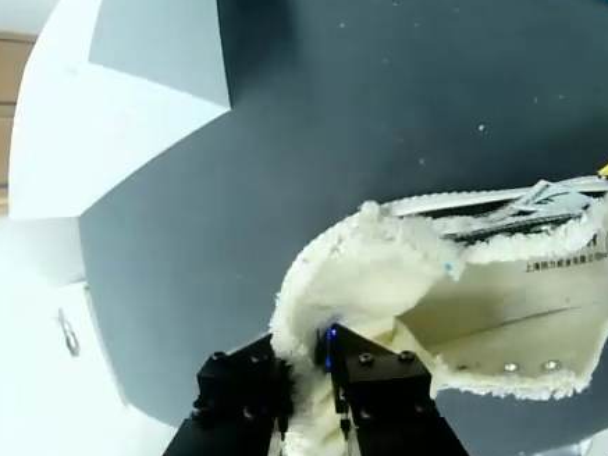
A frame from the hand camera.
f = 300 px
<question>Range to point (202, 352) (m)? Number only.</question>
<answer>0.284</answer>
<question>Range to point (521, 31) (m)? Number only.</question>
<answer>0.133</answer>
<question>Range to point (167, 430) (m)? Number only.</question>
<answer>1.179</answer>
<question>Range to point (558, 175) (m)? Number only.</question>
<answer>0.137</answer>
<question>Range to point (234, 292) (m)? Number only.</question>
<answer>0.254</answer>
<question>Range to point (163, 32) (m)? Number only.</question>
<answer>0.171</answer>
